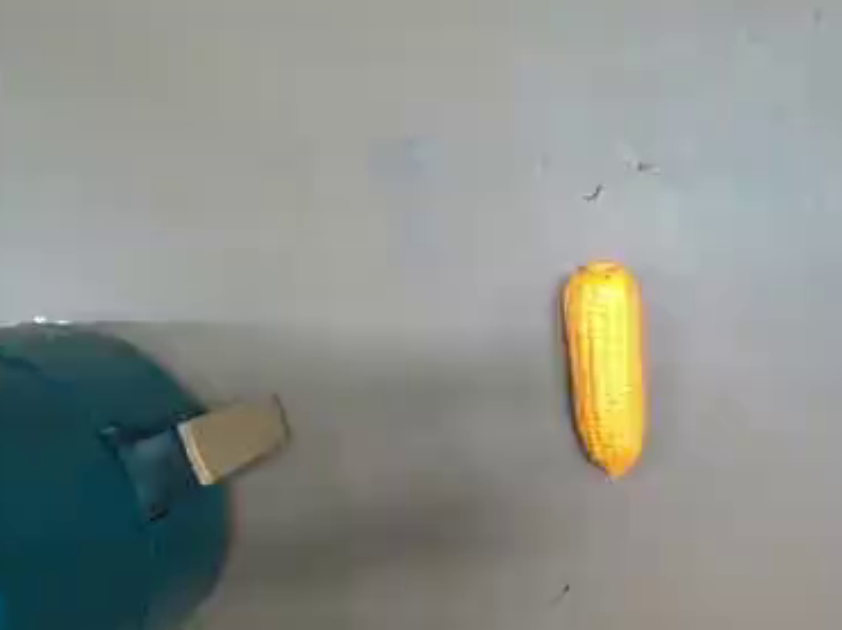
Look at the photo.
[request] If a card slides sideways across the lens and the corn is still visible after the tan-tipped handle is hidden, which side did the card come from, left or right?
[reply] left
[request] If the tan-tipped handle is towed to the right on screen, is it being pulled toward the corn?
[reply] yes
